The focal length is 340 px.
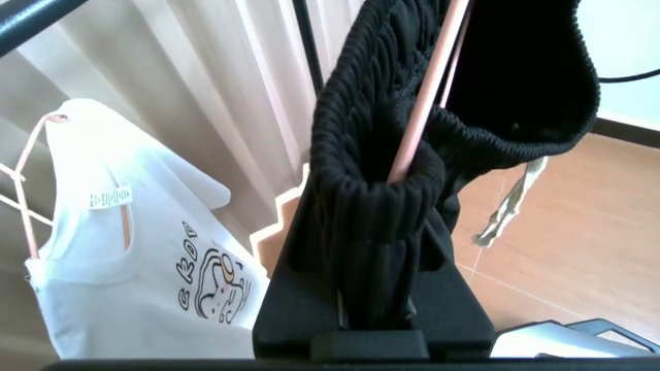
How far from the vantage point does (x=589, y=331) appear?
2.857 ft

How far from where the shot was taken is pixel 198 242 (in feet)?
1.725

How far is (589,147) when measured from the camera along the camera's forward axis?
4.956ft

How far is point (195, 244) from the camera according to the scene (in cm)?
51.3
